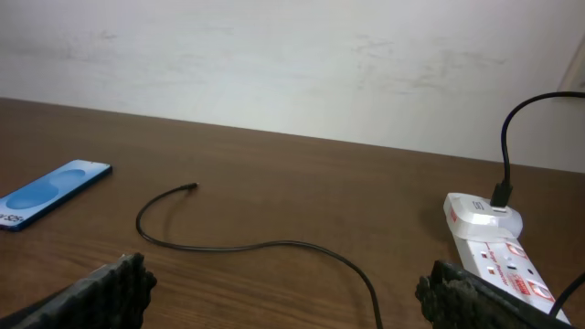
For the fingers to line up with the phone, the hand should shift 0.340 m left.
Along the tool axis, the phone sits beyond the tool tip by 0.255 m.
